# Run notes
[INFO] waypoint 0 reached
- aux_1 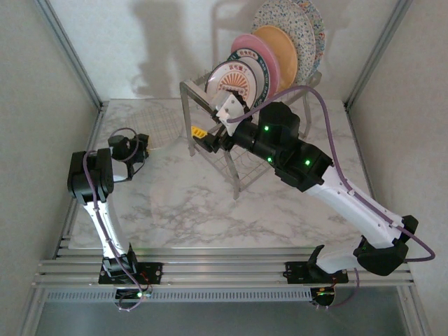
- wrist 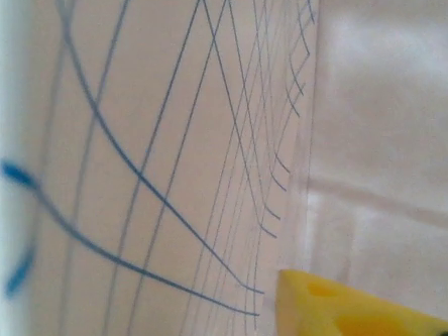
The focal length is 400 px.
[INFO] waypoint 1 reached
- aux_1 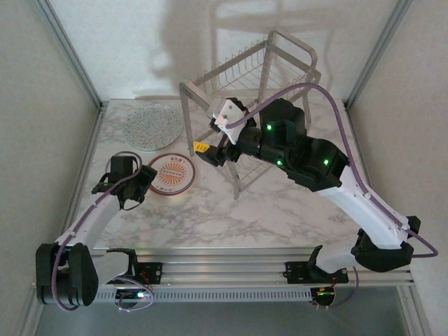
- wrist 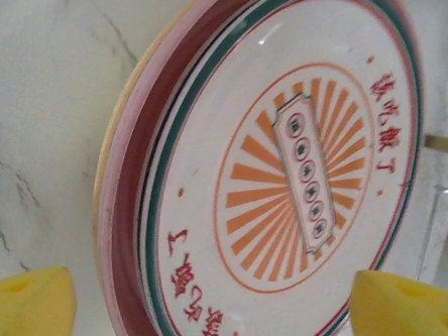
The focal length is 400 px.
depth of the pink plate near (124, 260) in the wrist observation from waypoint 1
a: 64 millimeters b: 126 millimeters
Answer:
b
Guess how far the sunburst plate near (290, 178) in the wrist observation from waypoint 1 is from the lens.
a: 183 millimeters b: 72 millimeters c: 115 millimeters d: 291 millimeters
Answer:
a
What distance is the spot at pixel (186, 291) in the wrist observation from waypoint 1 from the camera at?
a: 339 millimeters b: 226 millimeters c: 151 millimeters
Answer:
c
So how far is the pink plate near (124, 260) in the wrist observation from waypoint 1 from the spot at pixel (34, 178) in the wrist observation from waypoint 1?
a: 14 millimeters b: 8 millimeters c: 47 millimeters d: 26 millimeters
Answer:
c
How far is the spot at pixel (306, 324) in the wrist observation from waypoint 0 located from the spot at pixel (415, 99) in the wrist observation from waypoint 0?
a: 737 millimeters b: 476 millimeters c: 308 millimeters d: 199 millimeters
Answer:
c
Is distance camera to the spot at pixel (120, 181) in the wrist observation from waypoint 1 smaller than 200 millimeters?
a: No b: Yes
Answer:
b
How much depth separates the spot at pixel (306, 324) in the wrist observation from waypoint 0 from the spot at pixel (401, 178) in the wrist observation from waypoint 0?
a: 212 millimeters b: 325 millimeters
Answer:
b
